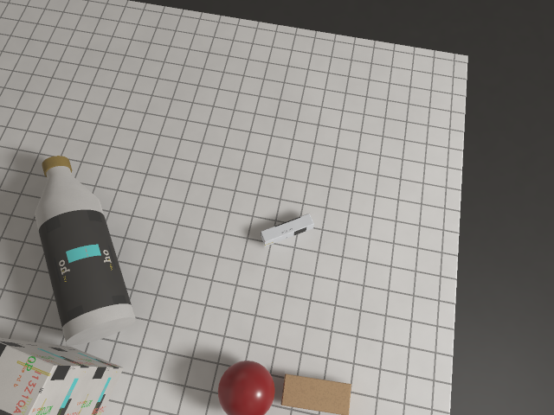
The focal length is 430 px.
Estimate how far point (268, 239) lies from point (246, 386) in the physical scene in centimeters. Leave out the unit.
16.2
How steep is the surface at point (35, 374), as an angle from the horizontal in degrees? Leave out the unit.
0
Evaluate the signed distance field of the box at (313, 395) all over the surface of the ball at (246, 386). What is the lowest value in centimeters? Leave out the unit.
1.0
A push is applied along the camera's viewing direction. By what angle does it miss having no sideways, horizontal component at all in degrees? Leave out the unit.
21
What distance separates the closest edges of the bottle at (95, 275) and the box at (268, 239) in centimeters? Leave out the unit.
15.9
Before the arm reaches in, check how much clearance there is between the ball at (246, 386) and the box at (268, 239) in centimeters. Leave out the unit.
13.0
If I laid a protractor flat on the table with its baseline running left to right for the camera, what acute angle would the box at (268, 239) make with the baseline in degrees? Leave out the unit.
22
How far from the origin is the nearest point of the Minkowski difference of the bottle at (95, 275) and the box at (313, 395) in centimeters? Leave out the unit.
16.7
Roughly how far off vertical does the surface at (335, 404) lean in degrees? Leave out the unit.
90
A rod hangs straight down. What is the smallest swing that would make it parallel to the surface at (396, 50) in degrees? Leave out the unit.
90
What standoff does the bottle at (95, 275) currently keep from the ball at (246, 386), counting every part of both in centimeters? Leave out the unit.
11.0
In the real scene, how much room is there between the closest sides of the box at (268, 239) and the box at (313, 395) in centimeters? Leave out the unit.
14.3
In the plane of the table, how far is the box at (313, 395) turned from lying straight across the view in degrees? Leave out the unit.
8
